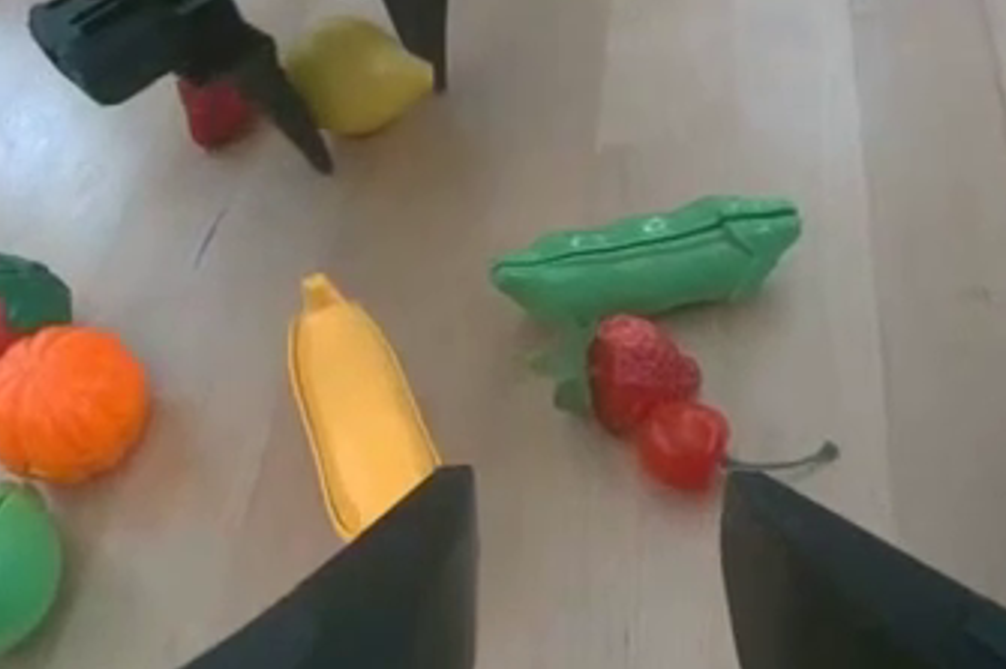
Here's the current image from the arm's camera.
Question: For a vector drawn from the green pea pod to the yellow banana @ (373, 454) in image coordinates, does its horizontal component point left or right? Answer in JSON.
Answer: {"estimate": "left"}

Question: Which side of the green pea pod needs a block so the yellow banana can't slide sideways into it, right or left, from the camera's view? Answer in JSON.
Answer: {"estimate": "left"}

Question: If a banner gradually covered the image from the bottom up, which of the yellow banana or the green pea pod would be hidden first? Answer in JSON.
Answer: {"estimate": "the yellow banana"}

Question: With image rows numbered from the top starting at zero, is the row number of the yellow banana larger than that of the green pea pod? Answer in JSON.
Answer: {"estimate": "yes"}

